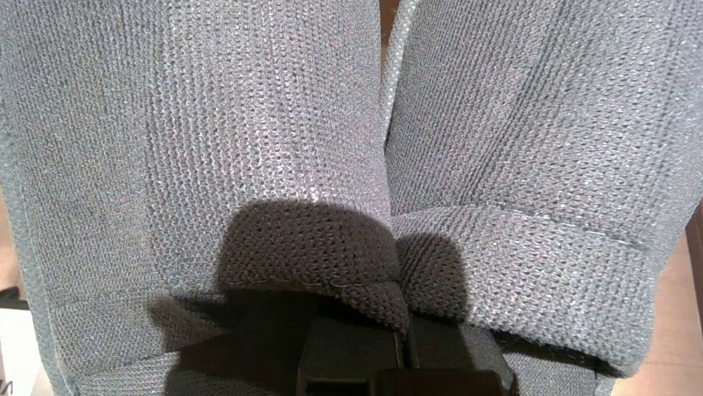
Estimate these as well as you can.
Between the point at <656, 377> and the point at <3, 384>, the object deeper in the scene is the point at <656, 377>.
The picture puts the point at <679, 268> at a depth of 67.8 centimeters.
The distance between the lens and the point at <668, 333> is 64.0 centimeters.
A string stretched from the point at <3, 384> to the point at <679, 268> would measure 98.9 centimeters.
